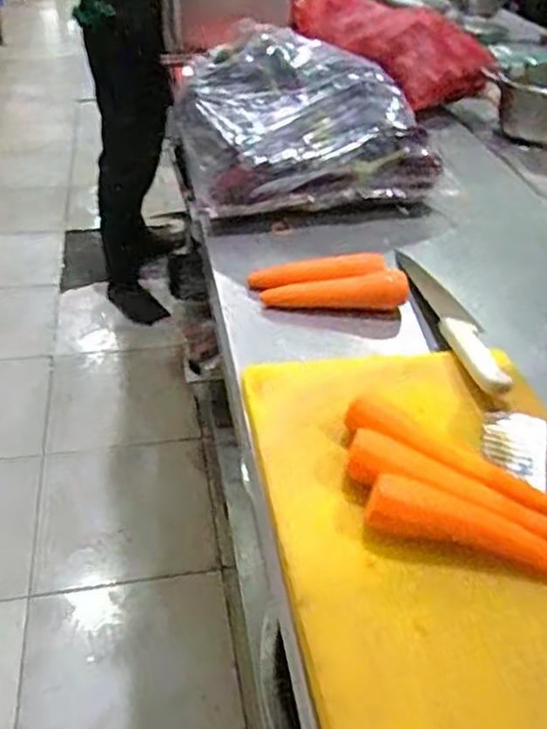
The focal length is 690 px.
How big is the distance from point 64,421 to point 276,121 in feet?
3.899

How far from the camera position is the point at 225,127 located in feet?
3.529

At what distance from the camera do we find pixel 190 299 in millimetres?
1959

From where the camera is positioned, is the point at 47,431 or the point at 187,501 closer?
the point at 187,501

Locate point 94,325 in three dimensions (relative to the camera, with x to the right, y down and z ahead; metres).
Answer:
(-0.600, -0.133, 2.307)

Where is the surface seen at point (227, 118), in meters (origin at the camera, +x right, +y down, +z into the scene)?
(-0.074, -0.399, 1.093)

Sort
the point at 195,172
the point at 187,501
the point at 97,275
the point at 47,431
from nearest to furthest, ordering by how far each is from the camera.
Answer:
the point at 195,172 < the point at 187,501 < the point at 47,431 < the point at 97,275

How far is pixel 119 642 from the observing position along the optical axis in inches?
57.99

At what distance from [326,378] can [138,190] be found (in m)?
2.043

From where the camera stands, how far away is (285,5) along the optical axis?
169.5 centimetres

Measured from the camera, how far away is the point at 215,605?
149.8 cm

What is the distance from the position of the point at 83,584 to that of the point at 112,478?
1.002ft

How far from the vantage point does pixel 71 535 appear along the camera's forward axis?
5.725 feet

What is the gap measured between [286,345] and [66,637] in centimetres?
97.7

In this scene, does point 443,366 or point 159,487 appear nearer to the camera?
point 443,366

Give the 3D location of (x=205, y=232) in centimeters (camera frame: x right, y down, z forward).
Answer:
(-10.2, -19.7, 101.5)

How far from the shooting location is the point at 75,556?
170.2 centimetres

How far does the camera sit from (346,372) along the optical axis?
2.339 feet

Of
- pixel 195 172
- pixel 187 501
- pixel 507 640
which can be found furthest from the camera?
pixel 187 501

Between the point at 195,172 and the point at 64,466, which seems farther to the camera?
the point at 64,466

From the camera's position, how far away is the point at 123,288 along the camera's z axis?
247.9 centimetres

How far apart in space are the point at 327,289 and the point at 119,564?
3.382ft

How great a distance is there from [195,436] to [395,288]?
42.00 inches
